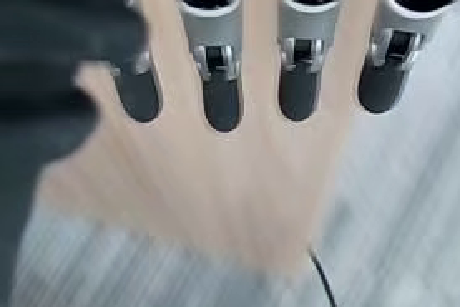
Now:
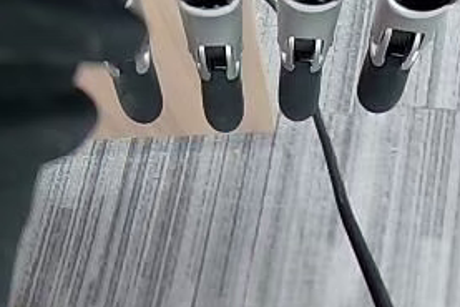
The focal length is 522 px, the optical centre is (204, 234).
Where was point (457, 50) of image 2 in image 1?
out of view
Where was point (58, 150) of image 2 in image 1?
on the gripper
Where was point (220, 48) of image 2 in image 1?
on the gripper
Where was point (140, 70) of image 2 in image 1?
on the gripper
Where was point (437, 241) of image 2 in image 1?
out of view
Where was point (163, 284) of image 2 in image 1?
out of view
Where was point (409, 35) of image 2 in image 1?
on the gripper
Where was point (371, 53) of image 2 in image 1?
on the gripper
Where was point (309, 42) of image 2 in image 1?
on the gripper
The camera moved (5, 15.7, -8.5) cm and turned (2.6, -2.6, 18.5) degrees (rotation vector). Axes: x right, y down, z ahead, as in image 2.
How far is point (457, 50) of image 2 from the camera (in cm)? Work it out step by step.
In image 1: out of view, so can't triangulate
Depth ≈ 66.7 cm
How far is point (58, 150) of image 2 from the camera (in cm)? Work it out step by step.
In image 1: it moves with the camera, so can't triangulate
Depth ≈ 6.4 cm
